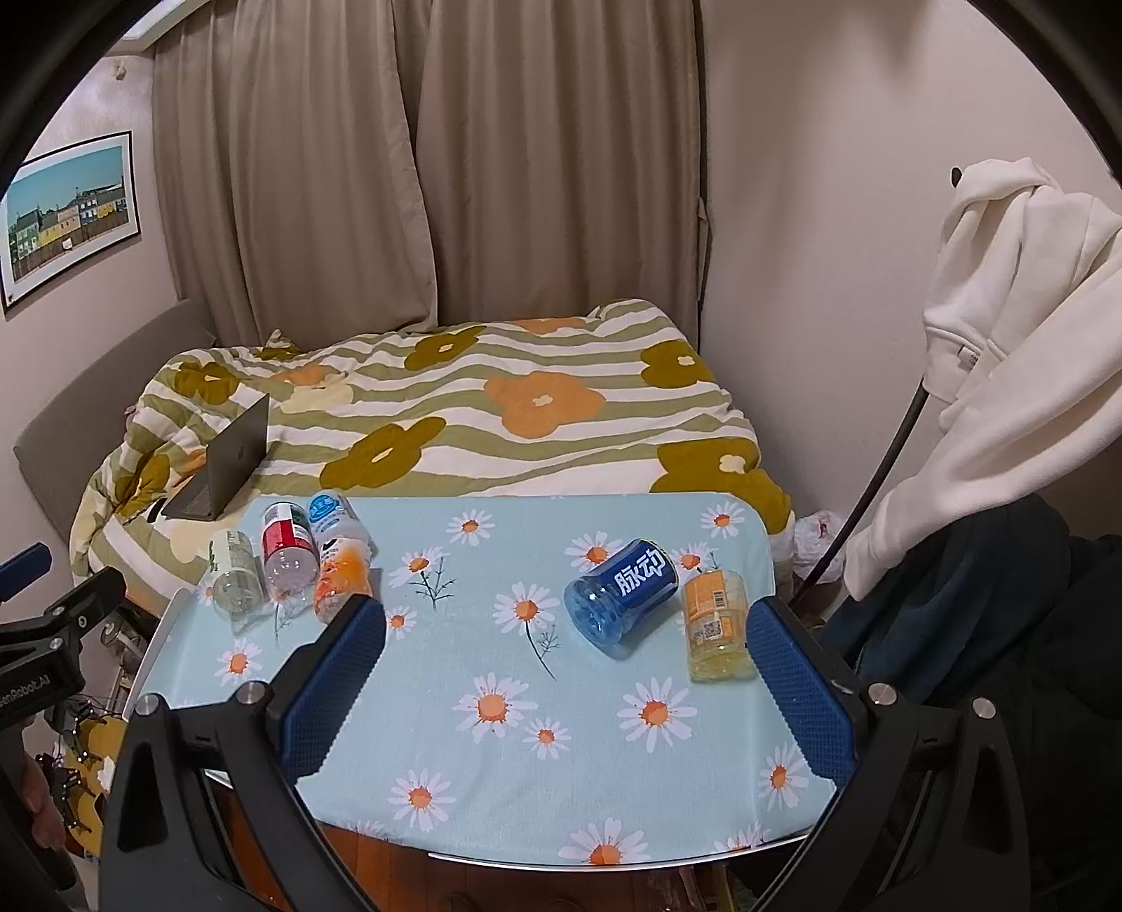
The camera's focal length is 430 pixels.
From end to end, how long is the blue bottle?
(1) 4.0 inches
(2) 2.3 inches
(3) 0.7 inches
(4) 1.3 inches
(1) 4.0 inches
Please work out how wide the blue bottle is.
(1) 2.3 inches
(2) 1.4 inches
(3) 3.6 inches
(1) 2.3 inches
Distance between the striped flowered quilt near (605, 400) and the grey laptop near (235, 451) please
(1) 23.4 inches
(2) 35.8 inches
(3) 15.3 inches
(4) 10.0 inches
(2) 35.8 inches
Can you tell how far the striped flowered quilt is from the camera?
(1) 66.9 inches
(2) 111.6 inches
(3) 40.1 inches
(3) 40.1 inches
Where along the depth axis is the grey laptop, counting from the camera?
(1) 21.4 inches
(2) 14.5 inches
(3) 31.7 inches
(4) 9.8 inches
(3) 31.7 inches
